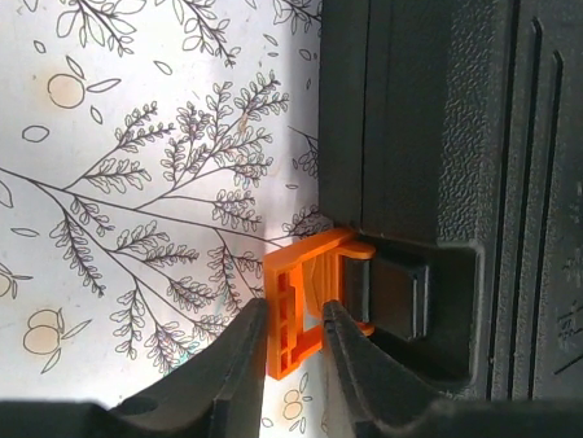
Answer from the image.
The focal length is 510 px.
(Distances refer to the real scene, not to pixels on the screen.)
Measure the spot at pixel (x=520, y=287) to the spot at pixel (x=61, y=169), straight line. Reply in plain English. As the crow flies, the spot at pixel (x=520, y=287) to the spot at pixel (x=61, y=169) is 13.8 cm.
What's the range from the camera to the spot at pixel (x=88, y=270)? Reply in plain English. Looking through the camera, the spot at pixel (x=88, y=270) is about 14.7 cm away.
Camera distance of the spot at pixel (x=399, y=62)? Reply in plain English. From where the picture was taken, the spot at pixel (x=399, y=62) is about 13.8 cm away.
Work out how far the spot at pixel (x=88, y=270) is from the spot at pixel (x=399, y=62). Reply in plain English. Taking depth into account, the spot at pixel (x=88, y=270) and the spot at pixel (x=399, y=62) are 10.5 cm apart.
